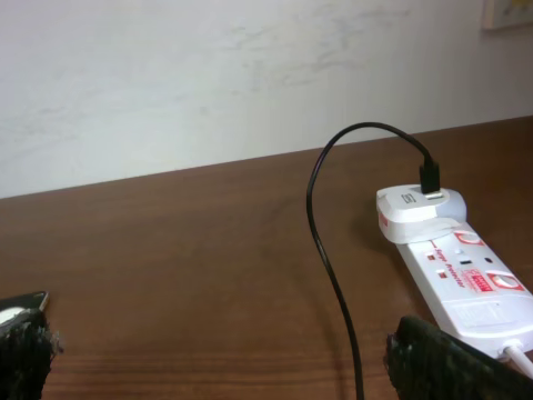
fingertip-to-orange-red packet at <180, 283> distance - Not found
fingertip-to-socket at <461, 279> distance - 26.2cm
